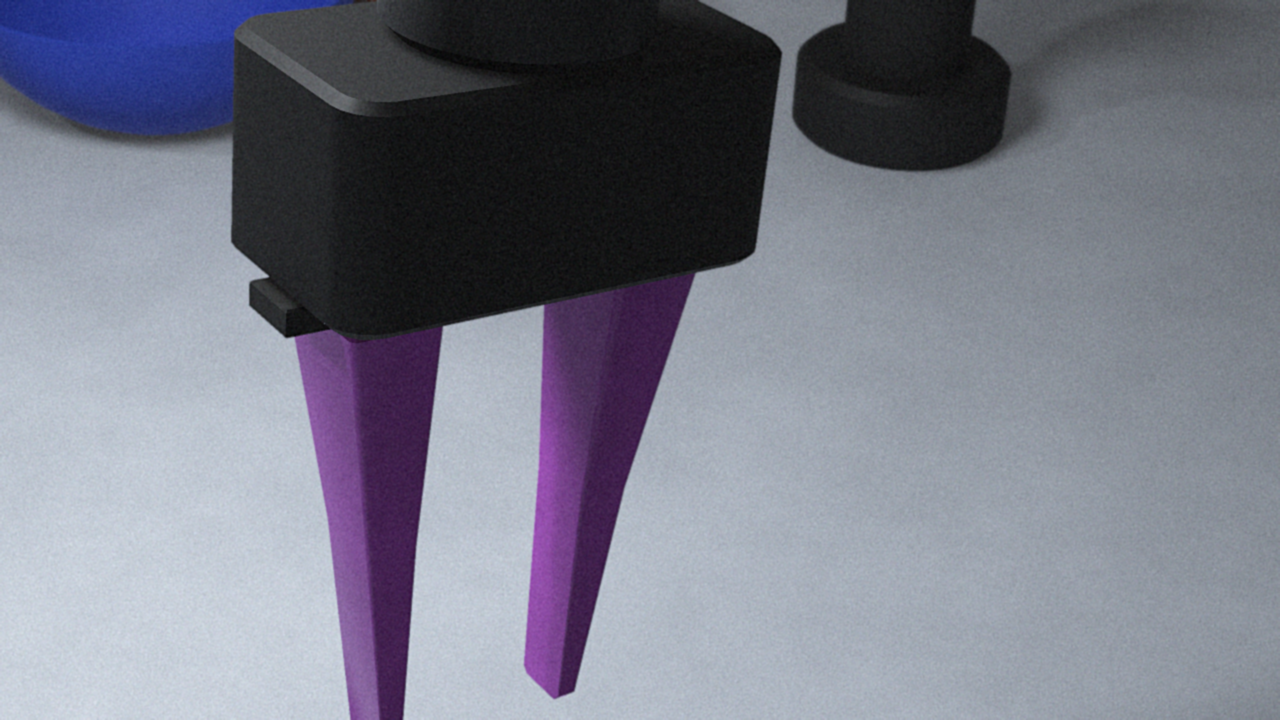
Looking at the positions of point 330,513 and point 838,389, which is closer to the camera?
point 330,513

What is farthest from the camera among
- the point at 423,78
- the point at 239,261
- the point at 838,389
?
the point at 239,261

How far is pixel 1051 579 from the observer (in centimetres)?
67.8

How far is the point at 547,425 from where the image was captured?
46.8 cm

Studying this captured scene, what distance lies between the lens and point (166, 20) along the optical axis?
993mm

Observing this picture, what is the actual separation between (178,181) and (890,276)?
29.4 centimetres

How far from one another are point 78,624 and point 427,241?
0.986 ft

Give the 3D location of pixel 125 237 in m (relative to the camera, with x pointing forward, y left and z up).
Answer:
(0.841, 0.202, 0.048)

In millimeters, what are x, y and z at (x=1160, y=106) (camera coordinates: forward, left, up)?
(993, -241, 117)

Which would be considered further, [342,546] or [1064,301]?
[1064,301]

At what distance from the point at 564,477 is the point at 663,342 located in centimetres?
3.9

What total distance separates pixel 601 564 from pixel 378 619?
0.06 m

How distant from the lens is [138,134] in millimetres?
920

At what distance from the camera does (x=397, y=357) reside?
1.343 feet

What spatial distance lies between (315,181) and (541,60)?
0.05m

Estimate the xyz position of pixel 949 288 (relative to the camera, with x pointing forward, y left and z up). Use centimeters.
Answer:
(83.6, -12.1, 2.8)

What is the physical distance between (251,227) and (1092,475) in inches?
15.74

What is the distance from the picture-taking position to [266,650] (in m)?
0.63

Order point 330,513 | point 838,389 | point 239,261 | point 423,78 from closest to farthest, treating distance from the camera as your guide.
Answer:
point 423,78
point 330,513
point 838,389
point 239,261

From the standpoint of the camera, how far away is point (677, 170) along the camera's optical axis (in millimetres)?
413

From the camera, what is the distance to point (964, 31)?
91.8cm

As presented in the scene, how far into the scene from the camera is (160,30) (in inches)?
39.01

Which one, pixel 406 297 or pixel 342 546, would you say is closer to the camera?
pixel 406 297
